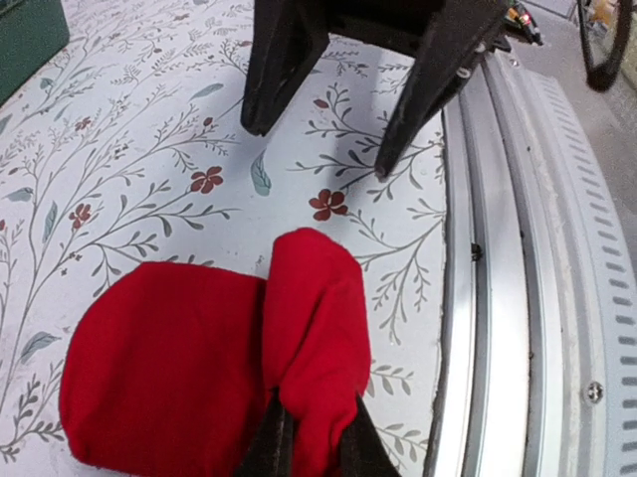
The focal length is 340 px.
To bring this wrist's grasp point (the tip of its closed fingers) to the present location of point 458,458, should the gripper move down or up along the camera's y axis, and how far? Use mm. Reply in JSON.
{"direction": "down", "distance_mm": 32}

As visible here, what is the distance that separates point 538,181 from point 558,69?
20.9 centimetres

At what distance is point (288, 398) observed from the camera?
77 mm

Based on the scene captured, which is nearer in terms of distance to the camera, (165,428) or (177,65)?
(165,428)

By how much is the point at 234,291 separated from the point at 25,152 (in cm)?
20.7

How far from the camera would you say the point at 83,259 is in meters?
0.137

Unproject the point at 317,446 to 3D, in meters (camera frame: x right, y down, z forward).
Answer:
(0.000, 0.050, 0.069)

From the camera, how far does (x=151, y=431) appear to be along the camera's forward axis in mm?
91

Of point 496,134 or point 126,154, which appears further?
point 496,134

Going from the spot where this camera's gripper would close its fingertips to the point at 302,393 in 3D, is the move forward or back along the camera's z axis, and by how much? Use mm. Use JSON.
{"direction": "back", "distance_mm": 17}

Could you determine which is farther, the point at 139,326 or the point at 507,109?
the point at 507,109

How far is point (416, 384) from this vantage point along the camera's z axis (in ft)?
0.378

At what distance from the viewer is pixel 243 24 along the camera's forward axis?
27.0 centimetres

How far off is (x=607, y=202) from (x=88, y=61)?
1.456 ft

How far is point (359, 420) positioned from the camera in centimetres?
7.3

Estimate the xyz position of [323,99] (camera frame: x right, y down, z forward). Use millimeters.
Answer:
(5, -85, 203)

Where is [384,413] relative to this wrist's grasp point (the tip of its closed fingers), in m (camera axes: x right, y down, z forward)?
(0.025, 0.013, 0.016)

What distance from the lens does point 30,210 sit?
0.152 m

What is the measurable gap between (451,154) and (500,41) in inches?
8.01

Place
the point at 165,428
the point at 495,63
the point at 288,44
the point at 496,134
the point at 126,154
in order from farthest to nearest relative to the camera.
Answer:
the point at 495,63 → the point at 496,134 → the point at 126,154 → the point at 288,44 → the point at 165,428

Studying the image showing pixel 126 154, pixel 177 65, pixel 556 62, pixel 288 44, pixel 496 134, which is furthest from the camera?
pixel 556 62

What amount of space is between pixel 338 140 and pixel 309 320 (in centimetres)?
12.0

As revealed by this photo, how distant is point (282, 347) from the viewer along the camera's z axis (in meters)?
0.088

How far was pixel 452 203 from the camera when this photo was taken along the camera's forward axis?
0.532ft

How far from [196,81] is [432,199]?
0.581ft

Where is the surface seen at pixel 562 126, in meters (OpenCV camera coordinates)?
(0.192, -0.083, 0.206)

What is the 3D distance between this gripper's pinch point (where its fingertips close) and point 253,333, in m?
0.033
